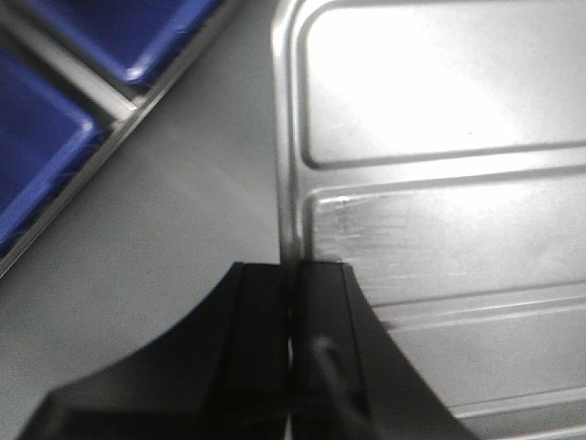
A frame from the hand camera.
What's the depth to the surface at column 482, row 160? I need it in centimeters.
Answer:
That's 11.8cm.
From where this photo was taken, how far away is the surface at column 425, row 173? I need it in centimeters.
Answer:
11.8cm from the camera.
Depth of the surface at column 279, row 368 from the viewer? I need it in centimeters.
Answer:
Approximately 7.3cm.
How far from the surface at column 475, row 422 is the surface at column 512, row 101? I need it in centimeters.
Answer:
Roughly 10.2cm.
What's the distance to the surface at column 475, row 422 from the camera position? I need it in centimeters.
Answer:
14.7cm from the camera.
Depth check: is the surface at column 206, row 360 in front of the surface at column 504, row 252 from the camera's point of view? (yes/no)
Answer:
Yes.
